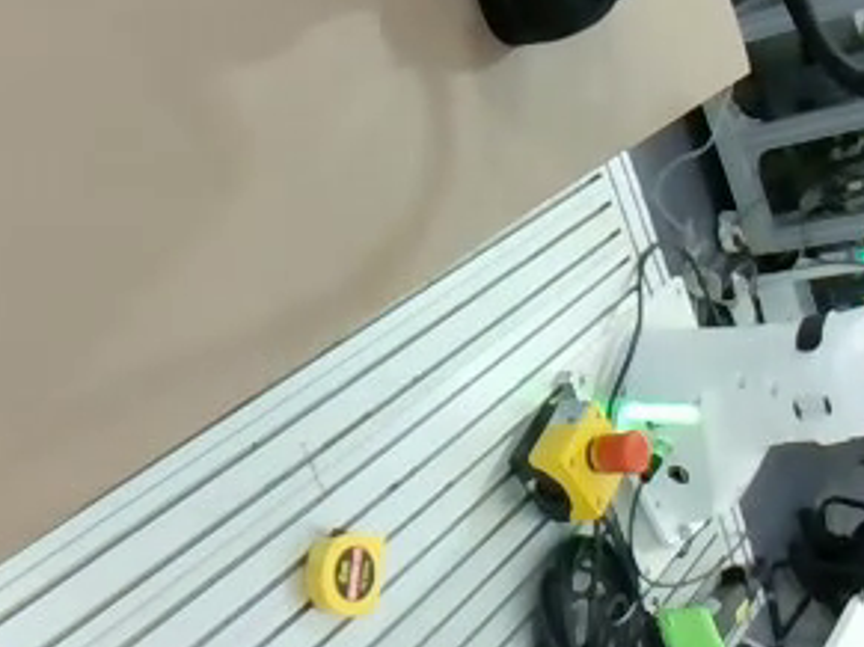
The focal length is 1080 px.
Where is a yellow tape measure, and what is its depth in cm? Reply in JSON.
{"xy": [339, 574], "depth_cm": 74.9}
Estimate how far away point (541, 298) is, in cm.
96.0
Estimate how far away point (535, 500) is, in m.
0.93
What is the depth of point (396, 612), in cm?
81.0
